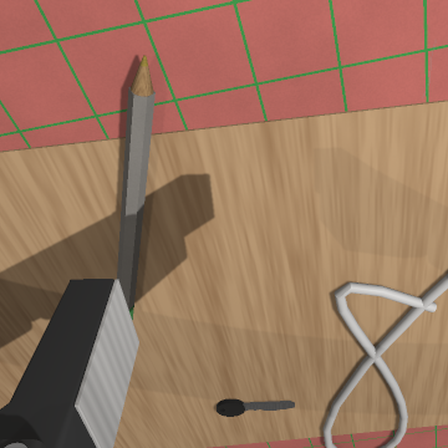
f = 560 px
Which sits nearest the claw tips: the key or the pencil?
the pencil
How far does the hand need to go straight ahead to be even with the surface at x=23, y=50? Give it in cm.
10.1 cm
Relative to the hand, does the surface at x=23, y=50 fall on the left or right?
left
